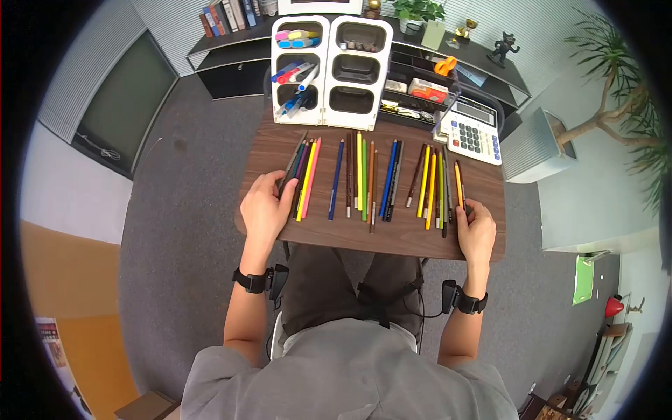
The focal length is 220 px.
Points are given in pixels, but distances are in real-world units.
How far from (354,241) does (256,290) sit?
19.8 cm

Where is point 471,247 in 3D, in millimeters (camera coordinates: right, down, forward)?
(220, 46, 337)

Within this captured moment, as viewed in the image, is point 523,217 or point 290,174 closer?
point 290,174

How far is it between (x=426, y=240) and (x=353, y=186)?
173 mm

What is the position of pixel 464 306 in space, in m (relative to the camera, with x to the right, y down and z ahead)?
(0.222, 0.161, 0.344)

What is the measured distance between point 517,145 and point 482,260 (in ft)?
4.44

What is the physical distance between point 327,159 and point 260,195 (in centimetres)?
15.1

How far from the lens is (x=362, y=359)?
0.880 feet

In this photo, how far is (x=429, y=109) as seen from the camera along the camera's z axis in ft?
1.39

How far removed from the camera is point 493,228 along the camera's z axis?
13.29 inches

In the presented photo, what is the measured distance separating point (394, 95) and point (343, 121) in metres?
0.16

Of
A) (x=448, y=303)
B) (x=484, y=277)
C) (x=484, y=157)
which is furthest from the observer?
(x=484, y=157)

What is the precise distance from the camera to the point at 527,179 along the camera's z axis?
1.20 m

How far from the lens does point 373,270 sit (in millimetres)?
617

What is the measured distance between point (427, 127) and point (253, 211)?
1.327ft

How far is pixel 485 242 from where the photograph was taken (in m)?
0.33

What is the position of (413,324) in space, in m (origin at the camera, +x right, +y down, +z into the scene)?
(0.176, 0.279, 0.516)

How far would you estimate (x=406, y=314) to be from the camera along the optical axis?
1.719ft

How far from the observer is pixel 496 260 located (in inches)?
15.93

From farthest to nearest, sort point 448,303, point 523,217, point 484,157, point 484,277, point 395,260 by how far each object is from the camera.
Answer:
1. point 523,217
2. point 395,260
3. point 484,157
4. point 448,303
5. point 484,277

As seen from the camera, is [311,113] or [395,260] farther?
[395,260]

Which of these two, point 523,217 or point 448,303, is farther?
point 523,217

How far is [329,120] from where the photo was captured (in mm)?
399
